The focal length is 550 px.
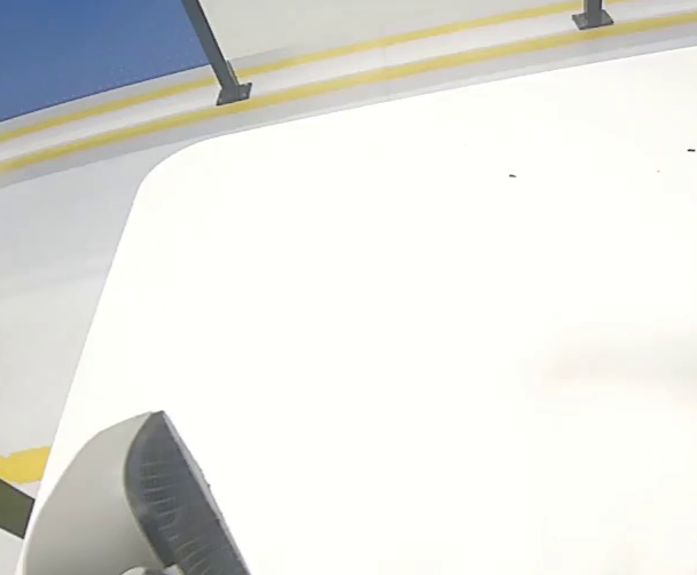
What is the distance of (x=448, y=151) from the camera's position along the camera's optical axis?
369 mm

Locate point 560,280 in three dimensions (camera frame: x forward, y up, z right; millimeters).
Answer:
(261, 6, 102)

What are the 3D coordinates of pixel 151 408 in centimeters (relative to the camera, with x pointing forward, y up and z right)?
(26.9, -5.6, -9.1)

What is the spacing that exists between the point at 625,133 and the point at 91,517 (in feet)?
1.154

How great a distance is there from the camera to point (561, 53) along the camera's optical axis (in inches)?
88.76

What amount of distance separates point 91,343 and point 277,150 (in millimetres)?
184

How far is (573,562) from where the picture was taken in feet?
0.507

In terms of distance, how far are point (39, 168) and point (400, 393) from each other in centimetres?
283.9

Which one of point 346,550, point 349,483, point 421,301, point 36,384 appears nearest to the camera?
point 346,550

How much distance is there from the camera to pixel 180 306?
32.1 cm

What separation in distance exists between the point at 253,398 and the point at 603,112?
11.20 inches

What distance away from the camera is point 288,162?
0.409 meters

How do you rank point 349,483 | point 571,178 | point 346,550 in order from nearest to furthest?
point 346,550, point 349,483, point 571,178

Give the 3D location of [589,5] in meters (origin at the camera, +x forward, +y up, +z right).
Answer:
(2.381, 1.175, 0.991)

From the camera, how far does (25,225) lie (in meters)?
2.389

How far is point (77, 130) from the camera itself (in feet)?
9.235

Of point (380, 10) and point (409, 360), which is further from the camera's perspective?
point (380, 10)

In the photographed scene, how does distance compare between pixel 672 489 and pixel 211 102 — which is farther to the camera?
pixel 211 102

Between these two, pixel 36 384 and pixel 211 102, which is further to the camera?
pixel 211 102

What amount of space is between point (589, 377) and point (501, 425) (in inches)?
1.71

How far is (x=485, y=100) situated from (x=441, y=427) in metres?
0.274

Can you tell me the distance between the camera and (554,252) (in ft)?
0.907

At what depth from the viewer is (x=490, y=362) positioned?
232mm
